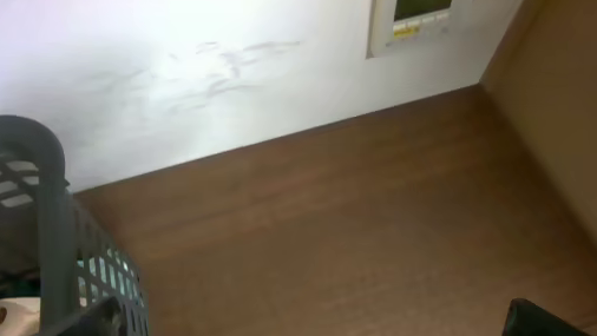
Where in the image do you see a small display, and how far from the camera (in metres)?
[420,8], 0.491 metres

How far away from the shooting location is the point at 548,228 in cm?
53.3

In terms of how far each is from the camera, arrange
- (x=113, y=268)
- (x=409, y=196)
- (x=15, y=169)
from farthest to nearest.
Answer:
(x=409, y=196) > (x=113, y=268) > (x=15, y=169)

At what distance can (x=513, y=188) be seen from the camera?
1.869 feet

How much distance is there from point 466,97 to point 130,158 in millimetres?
571

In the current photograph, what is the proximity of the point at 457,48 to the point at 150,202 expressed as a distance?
0.536 meters

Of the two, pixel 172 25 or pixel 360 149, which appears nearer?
pixel 172 25

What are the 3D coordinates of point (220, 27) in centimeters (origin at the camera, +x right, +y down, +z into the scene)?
(-9.0, -16.1, 44.7)

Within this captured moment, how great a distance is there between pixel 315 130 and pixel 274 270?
24.8cm

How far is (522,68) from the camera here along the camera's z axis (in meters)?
0.583

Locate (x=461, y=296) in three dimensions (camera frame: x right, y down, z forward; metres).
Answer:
(0.217, 0.171, 0.493)

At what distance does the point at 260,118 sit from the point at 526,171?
0.425m

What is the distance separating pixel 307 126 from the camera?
0.651 meters

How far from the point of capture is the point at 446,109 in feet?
2.160

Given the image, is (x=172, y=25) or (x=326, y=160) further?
(x=326, y=160)

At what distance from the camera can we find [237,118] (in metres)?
0.585

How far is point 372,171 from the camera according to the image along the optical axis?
60.3 cm

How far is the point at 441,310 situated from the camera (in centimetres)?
48.6
